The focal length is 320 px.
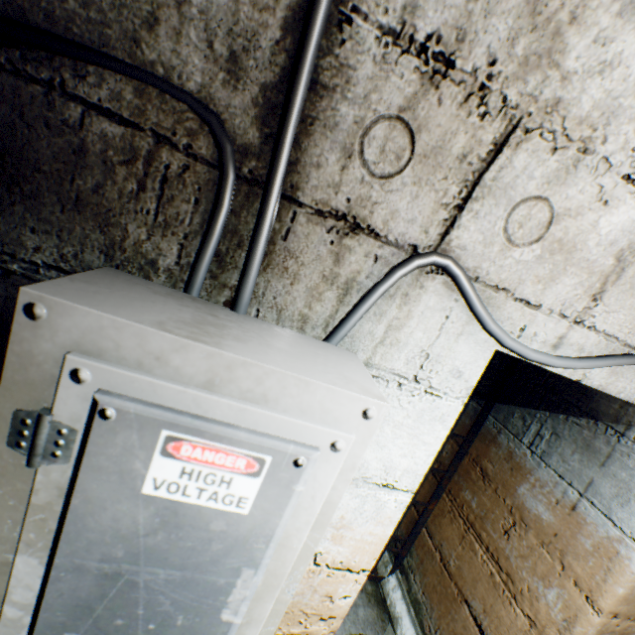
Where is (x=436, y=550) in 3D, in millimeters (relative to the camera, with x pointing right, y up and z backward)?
(818, -1604, -2189)

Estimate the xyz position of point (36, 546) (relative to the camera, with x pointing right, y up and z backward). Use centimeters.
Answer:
(-47, -38, -53)

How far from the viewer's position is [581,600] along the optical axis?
138 cm

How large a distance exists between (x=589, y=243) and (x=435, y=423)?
0.61 metres

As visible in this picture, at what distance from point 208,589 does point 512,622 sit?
187 cm

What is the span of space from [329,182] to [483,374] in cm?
190

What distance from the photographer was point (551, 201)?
730 mm

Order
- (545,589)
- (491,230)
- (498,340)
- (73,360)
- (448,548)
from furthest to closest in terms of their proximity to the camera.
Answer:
(448,548)
(545,589)
(498,340)
(491,230)
(73,360)

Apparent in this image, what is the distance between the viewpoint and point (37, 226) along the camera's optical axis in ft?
2.17

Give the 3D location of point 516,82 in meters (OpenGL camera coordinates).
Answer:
(0.38, 0.44, -0.60)

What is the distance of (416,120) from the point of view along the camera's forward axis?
642mm

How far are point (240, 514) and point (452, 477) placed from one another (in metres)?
2.19

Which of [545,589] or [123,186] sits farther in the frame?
[545,589]

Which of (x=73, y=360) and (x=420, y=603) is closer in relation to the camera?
(x=73, y=360)

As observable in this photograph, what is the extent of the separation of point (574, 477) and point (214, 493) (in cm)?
184

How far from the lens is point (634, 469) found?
1.37 meters

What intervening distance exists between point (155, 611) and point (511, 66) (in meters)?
1.20

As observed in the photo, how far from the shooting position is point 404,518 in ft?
8.49

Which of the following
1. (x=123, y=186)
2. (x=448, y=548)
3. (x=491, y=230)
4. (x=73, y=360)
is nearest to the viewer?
(x=73, y=360)

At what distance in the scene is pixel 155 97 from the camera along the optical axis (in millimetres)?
604

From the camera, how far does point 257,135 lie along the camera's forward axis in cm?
64

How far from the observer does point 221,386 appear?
20.1 inches

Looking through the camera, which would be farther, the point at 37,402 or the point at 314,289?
the point at 314,289
